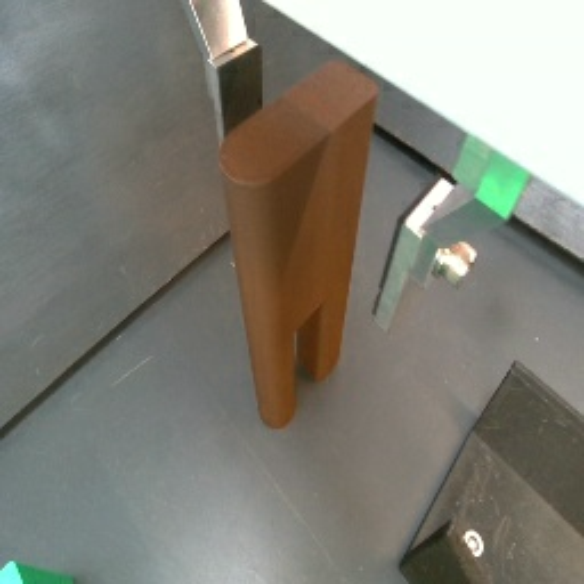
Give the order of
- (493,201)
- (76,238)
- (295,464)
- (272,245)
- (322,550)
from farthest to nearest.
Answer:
(76,238)
(295,464)
(322,550)
(272,245)
(493,201)

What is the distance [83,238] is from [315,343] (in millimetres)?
168

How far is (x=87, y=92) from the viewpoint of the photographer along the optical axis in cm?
24.2

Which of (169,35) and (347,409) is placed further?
(169,35)

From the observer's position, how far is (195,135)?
0.918 feet

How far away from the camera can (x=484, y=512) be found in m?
0.198

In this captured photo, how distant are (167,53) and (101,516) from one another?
0.796 ft

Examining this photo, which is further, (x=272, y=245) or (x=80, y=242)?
(x=80, y=242)

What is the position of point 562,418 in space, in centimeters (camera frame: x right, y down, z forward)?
(15.1, 5.1, 19.3)

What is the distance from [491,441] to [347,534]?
0.096 metres

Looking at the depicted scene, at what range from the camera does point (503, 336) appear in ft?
0.839

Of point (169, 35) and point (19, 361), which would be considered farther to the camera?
point (169, 35)

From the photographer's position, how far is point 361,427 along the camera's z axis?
228 mm

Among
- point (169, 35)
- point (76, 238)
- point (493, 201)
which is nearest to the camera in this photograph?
point (493, 201)

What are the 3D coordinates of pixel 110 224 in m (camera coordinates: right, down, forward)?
(-0.124, -0.037, 0.252)

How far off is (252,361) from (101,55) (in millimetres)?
196

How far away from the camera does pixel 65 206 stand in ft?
0.780

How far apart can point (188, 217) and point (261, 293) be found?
160 millimetres

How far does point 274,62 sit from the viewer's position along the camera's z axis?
31.3cm

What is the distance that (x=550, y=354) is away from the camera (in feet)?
0.814

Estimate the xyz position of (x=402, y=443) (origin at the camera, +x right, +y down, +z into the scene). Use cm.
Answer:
(7.4, 7.0, 22.3)

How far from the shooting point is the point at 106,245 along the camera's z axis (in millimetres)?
251

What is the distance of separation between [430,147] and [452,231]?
26.3 cm
